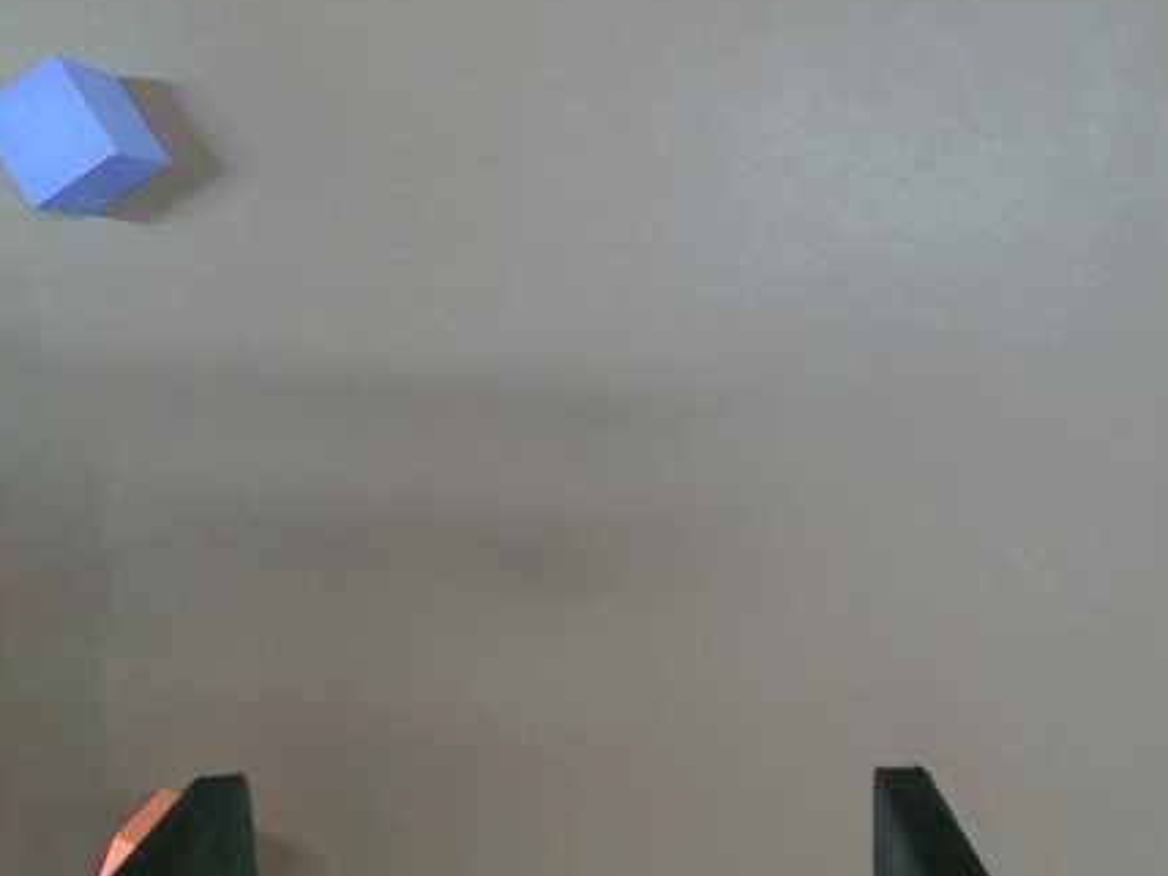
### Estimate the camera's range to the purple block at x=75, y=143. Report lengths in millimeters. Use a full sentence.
The purple block at x=75, y=143 has a depth from the camera of 572 mm.

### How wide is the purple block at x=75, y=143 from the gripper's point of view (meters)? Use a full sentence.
Measured across, the purple block at x=75, y=143 comes to 0.076 m.

